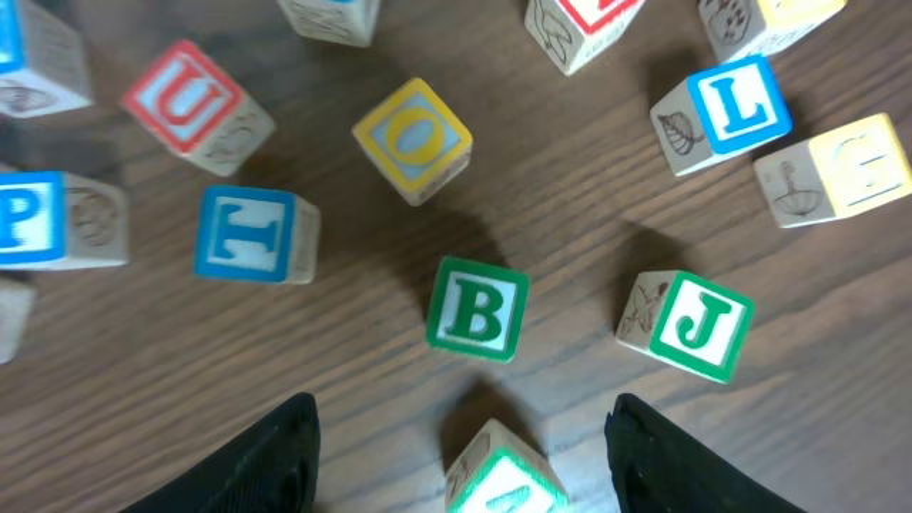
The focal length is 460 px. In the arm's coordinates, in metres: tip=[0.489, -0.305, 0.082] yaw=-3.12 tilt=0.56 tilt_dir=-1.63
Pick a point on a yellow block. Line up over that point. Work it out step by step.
Yellow block: at (857, 151)
Where the gripper would land: (446, 365)
Error right in the image ~ 0.143 m
Error up in the image ~ 0.078 m
Image right, in the arm's axes = (cos(yaw), sin(yaw)) = (cos(-3.12), sin(-3.12)) = (-1.000, -0.022)
Image up, in the arm's axes = (-sin(yaw), cos(yaw)) = (0.022, -1.000)
Move = error right * image right + error up * image up = 0.143 * (-1.000, -0.022) + 0.078 * (0.022, -1.000) = (-0.141, -0.081) m
New position = tip + move = (0.489, -0.305) + (-0.141, -0.081) = (0.348, -0.386) m
Distance to move = sqrt((-0.141)**2 + (-0.081)**2) = 0.163 m
Lined up before moving (within 0.02 m)? 0.163 >= 0.02, so no
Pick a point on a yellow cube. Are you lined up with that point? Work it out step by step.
Yellow cube: at (413, 136)
Where the gripper would land: (446, 365)
Error right in the image ~ -0.012 m
Error up in the image ~ 0.079 m
Image right, in the arm's axes = (cos(yaw), sin(yaw)) = (cos(-3.12), sin(-3.12)) = (-1.000, -0.022)
Image up, in the arm's axes = (-sin(yaw), cos(yaw)) = (0.022, -1.000)
Move = error right * image right + error up * image up = -0.012 * (-1.000, -0.022) + 0.079 * (0.022, -1.000) = (0.014, -0.079) m
New position = tip + move = (0.489, -0.305) + (0.014, -0.079) = (0.503, -0.384) m
Distance to move = sqrt(0.014**2 + (-0.079)**2) = 0.080 m
Lined up (within 0.02 m)? 0.080 >= 0.02, so no
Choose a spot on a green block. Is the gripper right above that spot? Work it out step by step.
Green block: at (479, 298)
Where the gripper would land: (446, 365)
Error right in the image ~ 0.011 m
Error up in the image ~ 0.026 m
Image right, in the arm's axes = (cos(yaw), sin(yaw)) = (cos(-3.12), sin(-3.12)) = (-1.000, -0.022)
Image up, in the arm's axes = (-sin(yaw), cos(yaw)) = (0.022, -1.000)
Move = error right * image right + error up * image up = 0.011 * (-1.000, -0.022) + 0.026 * (0.022, -1.000) = (-0.010, -0.026) m
New position = tip + move = (0.489, -0.305) + (-0.010, -0.026) = (0.479, -0.331) m
Distance to move = sqrt((-0.010)**2 + (-0.026)**2) = 0.028 m
Lined up (within 0.02 m)? 0.028 >= 0.02, so no
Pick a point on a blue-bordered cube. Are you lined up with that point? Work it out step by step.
Blue-bordered cube: at (720, 116)
Where the gripper would land: (446, 365)
Error right in the image ~ 0.095 m
Error up in the image ~ 0.089 m
Image right, in the arm's axes = (cos(yaw), sin(yaw)) = (cos(-3.12), sin(-3.12)) = (-1.000, -0.022)
Image up, in the arm's axes = (-sin(yaw), cos(yaw)) = (0.022, -1.000)
Move = error right * image right + error up * image up = 0.095 * (-1.000, -0.022) + 0.089 * (0.022, -1.000) = (-0.093, -0.091) m
New position = tip + move = (0.489, -0.305) + (-0.093, -0.091) = (0.396, -0.396) m
Distance to move = sqrt((-0.093)**2 + (-0.091)**2) = 0.130 m
Lined up (within 0.02 m)? 0.130 >= 0.02, so no
